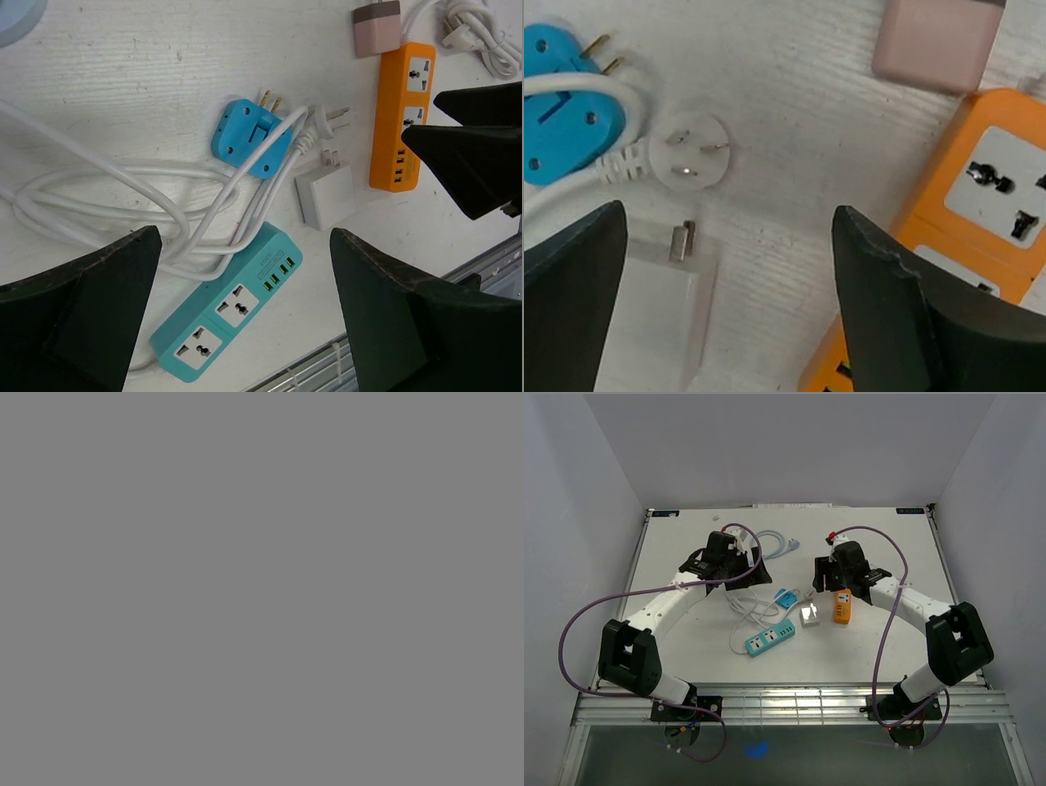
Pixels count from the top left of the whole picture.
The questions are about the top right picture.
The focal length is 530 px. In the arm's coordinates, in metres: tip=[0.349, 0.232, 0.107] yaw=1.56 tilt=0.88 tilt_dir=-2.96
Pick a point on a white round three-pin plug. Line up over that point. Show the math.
White round three-pin plug: at (682, 157)
Where the gripper would land: (782, 191)
Offset right in the picture ≈ -0.037 m
Offset up in the picture ≈ 0.015 m
Picture right, in the arm's axes = (cos(yaw), sin(yaw)) = (cos(1.56), sin(1.56)) = (0.011, 1.000)
Picture up, in the arm's axes = (-sin(yaw), cos(yaw)) = (-1.000, 0.011)
Move = offset right × picture right + offset up × picture up = -0.037 × (0.011, 1.000) + 0.015 × (-1.000, 0.011) = (-0.015, -0.037) m
New position = tip + move = (0.349, 0.232) + (-0.015, -0.037) = (0.334, 0.195) m
Distance to move = √((-0.015)² + (-0.037)²) = 0.040 m
Lined up before moving (within 0.02 m)? 0.040 ≥ 0.02, so no
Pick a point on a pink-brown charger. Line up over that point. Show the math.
Pink-brown charger: at (940, 22)
Where the gripper would land: (782, 191)
Offset right in the picture ≈ 0.062 m
Offset up in the picture ≈ 0.066 m
Picture right, in the arm's axes = (cos(yaw), sin(yaw)) = (cos(1.56), sin(1.56)) = (0.011, 1.000)
Picture up, in the arm's axes = (-sin(yaw), cos(yaw)) = (-1.000, 0.011)
Move = offset right × picture right + offset up × picture up = 0.062 × (0.011, 1.000) + 0.066 × (-1.000, 0.011) = (-0.065, 0.063) m
New position = tip + move = (0.349, 0.232) + (-0.065, 0.063) = (0.284, 0.295) m
Distance to move = √((-0.065)² + 0.063²) = 0.091 m
Lined up before moving (within 0.02 m)? 0.091 ≥ 0.02, so no
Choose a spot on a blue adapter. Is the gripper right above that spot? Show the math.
Blue adapter: at (554, 116)
Where the gripper would land: (782, 191)
Offset right in the picture ≈ -0.101 m
Offset up in the picture ≈ 0.032 m
Picture right, in the arm's axes = (cos(yaw), sin(yaw)) = (cos(1.56), sin(1.56)) = (0.011, 1.000)
Picture up, in the arm's axes = (-sin(yaw), cos(yaw)) = (-1.000, 0.011)
Move = offset right × picture right + offset up × picture up = -0.101 × (0.011, 1.000) + 0.032 × (-1.000, 0.011) = (-0.033, -0.101) m
New position = tip + move = (0.349, 0.232) + (-0.033, -0.101) = (0.316, 0.131) m
Distance to move = √((-0.033)² + (-0.101)²) = 0.106 m
Lined up (within 0.02 m)? 0.106 ≥ 0.02, so no
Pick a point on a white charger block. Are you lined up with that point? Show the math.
White charger block: at (669, 296)
Where the gripper would land: (782, 191)
Offset right in the picture ≈ -0.044 m
Offset up in the picture ≈ -0.043 m
Picture right, in the arm's axes = (cos(yaw), sin(yaw)) = (cos(1.56), sin(1.56)) = (0.011, 1.000)
Picture up, in the arm's axes = (-sin(yaw), cos(yaw)) = (-1.000, 0.011)
Move = offset right × picture right + offset up × picture up = -0.044 × (0.011, 1.000) + (-0.043) × (-1.000, 0.011) = (0.043, -0.044) m
New position = tip + move = (0.349, 0.232) + (0.043, -0.044) = (0.392, 0.188) m
Distance to move = √(0.043² + (-0.044)²) = 0.062 m
Lined up (within 0.02 m)? 0.062 ≥ 0.02, so no
